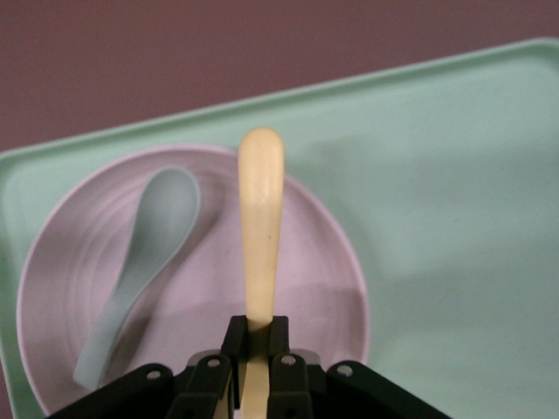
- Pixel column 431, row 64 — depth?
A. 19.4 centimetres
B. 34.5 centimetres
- A
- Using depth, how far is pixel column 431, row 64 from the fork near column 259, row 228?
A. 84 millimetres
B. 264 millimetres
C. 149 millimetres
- C
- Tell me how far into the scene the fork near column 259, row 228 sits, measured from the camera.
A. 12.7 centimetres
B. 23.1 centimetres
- A
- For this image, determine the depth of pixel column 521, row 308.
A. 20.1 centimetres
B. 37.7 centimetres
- A
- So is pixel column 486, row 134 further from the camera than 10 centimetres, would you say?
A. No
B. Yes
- B
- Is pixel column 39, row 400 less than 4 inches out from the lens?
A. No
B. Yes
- A
